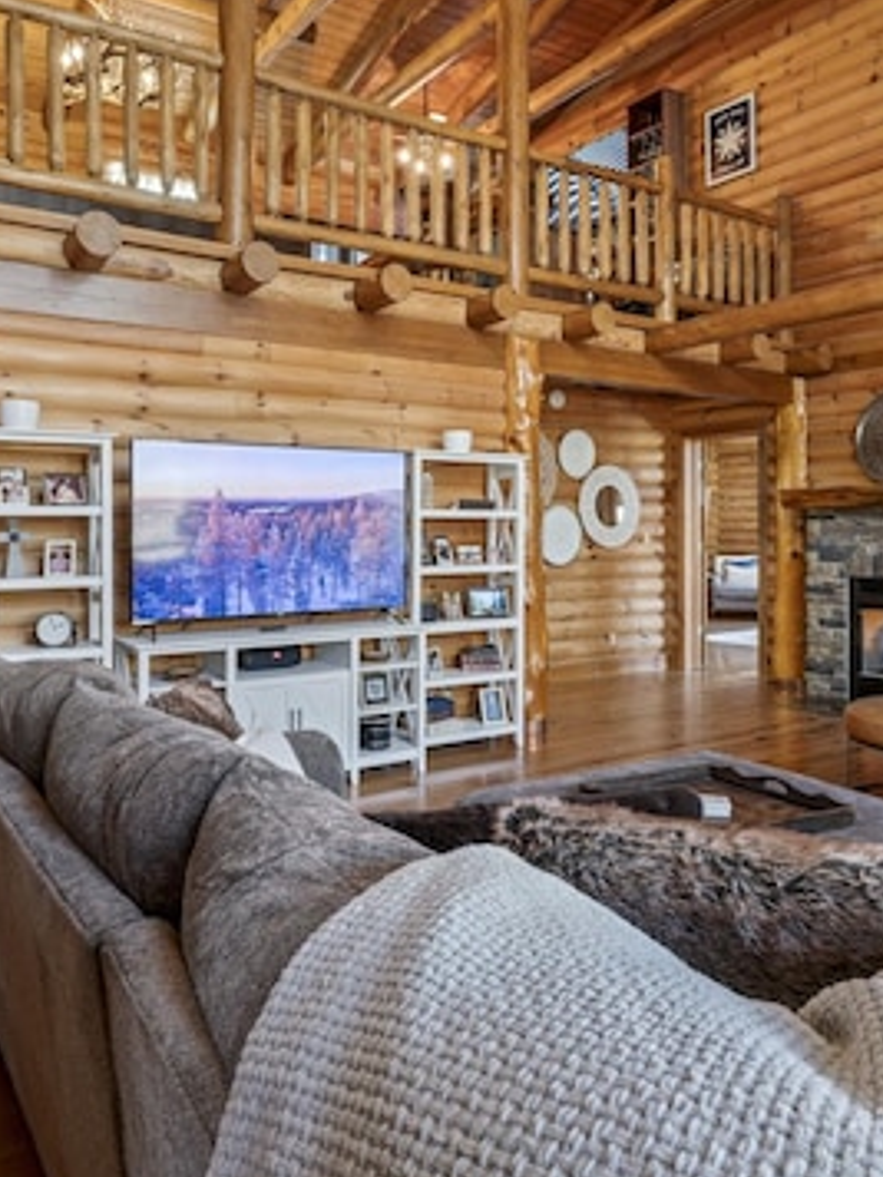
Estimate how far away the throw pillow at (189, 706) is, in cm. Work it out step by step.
Edge pixels: (149, 695), (243, 732)
True size ≈ 24.5 cm
Size in the image = √((243 - 149)² + (732 - 695)²) = 101 px
Focal length ≈ 950 px
Distance from the camera = focal length × true size / size in the image = 950 × 24.5 / 101 = 230.4 cm
